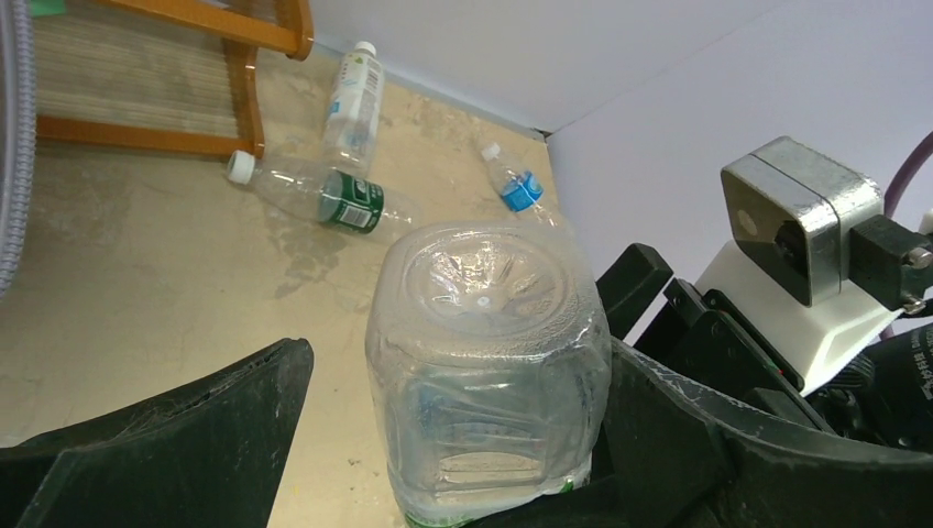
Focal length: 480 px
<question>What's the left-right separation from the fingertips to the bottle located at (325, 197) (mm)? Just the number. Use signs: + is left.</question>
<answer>158</answer>
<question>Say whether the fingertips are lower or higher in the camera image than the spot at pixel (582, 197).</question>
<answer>lower</answer>
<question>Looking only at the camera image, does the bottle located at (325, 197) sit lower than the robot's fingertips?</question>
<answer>no</answer>
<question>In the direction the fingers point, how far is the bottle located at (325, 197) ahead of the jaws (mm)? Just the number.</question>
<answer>331</answer>
